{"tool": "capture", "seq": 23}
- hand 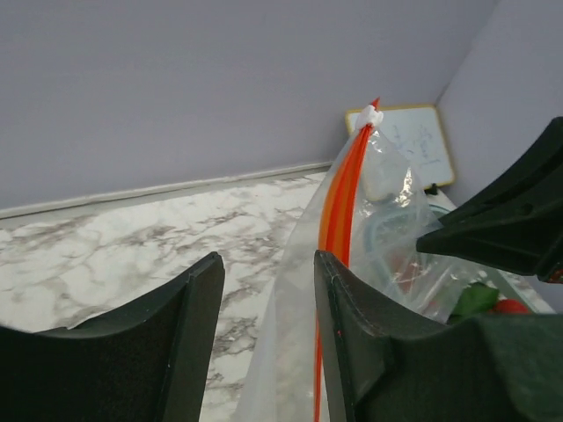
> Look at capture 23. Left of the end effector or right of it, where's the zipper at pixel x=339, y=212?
right
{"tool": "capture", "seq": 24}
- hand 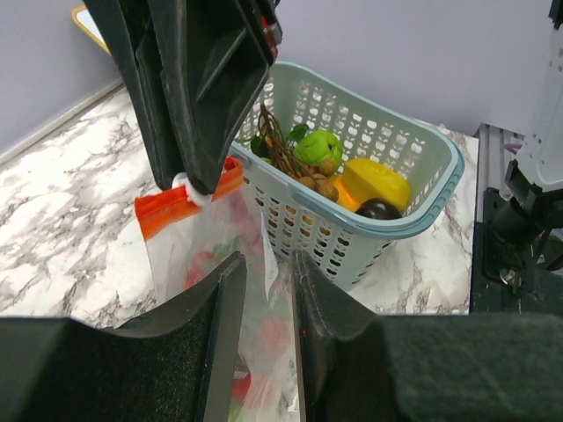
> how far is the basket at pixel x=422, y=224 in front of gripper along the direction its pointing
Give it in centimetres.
around 11.3 centimeters
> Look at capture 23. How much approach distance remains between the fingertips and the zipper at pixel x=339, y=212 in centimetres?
around 4.4 centimeters
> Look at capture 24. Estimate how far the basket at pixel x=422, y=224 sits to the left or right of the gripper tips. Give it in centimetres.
right 13.5 centimeters
